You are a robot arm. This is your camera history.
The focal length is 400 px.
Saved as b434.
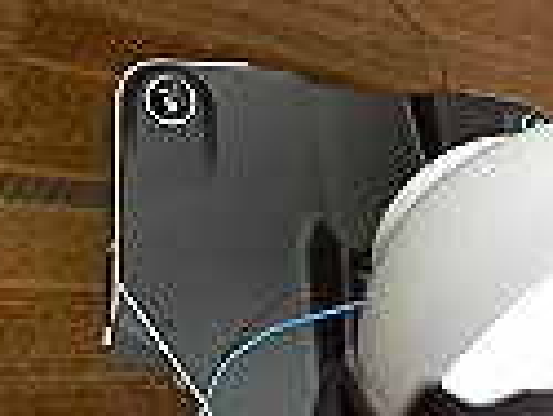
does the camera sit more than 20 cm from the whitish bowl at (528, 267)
no
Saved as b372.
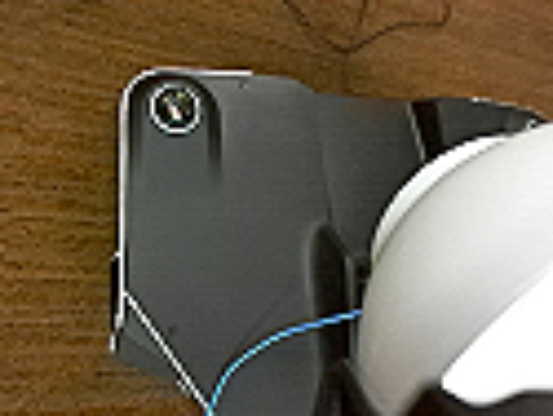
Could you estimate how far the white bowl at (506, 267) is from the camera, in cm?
12.2 cm
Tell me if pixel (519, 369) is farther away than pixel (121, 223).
no
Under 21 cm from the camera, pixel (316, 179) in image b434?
no
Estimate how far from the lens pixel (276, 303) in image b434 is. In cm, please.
42.2 cm
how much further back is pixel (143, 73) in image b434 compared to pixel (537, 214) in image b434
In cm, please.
31.3 cm
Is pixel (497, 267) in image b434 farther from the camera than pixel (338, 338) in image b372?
no
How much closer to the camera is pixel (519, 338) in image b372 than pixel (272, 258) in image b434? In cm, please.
32.0 cm
